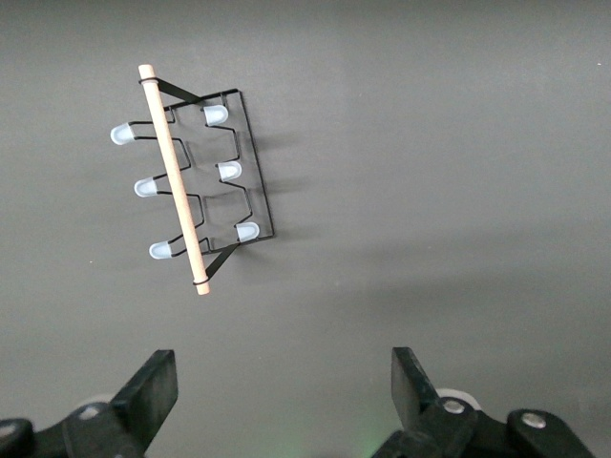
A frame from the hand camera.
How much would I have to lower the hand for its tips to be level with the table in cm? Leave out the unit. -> 42.1
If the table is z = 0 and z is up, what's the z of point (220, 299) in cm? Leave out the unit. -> 0.0
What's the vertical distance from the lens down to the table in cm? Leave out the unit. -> 57.1
